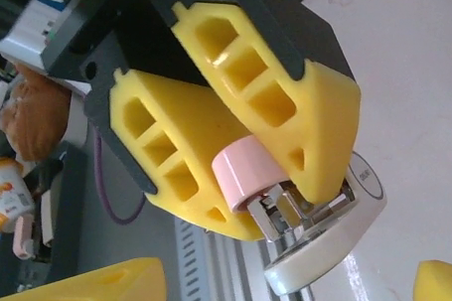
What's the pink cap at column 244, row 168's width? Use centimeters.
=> about 1.7 centimeters
